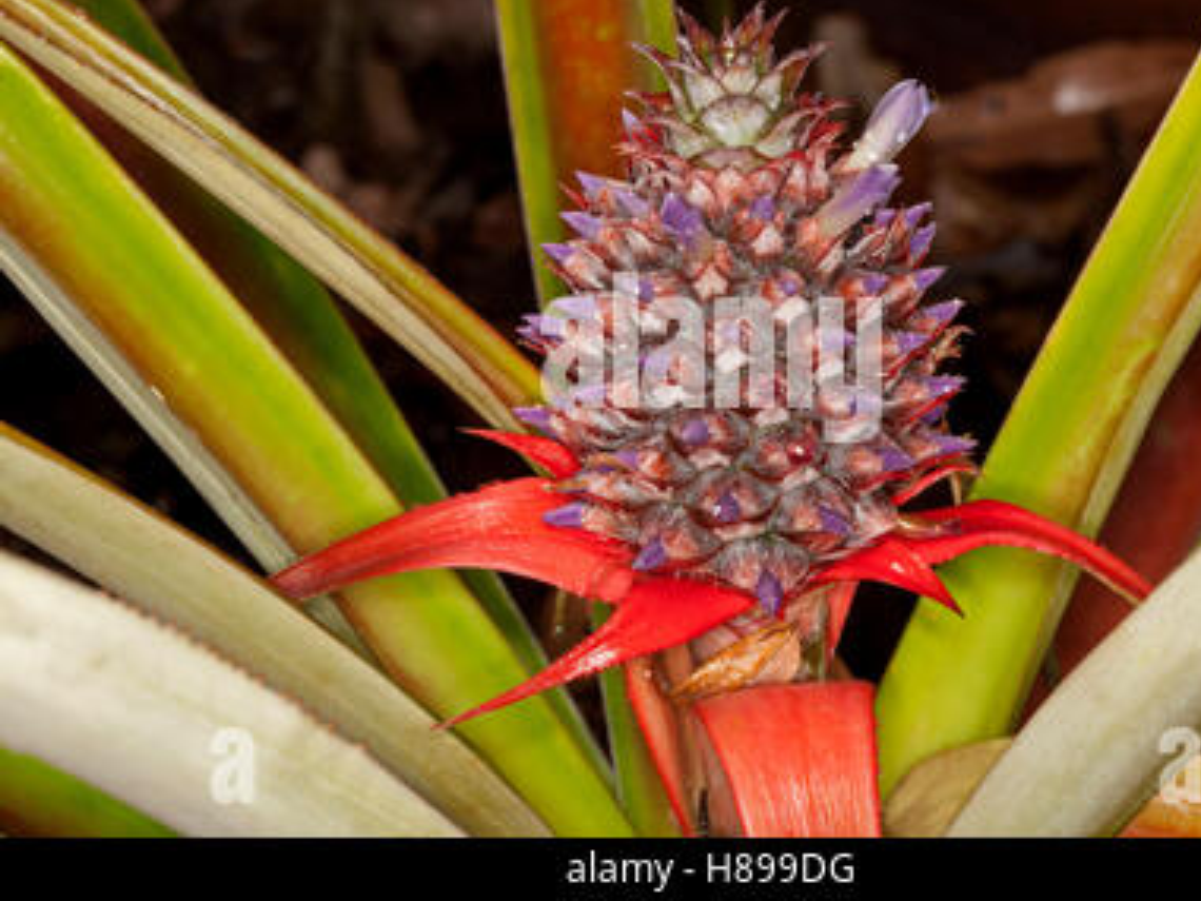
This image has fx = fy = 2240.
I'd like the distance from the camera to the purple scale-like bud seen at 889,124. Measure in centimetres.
Approximately 35.3 cm
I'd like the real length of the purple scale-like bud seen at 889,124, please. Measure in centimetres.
Approximately 1.7 cm
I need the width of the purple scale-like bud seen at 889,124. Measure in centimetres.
Approximately 0.7 cm
